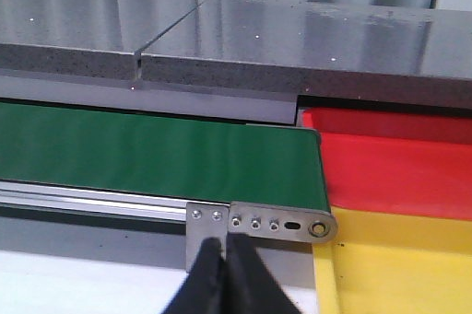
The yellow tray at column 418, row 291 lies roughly 29.8 centimeters from the fingertips.
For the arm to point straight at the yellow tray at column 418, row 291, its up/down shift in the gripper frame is 16.1 centimeters down.
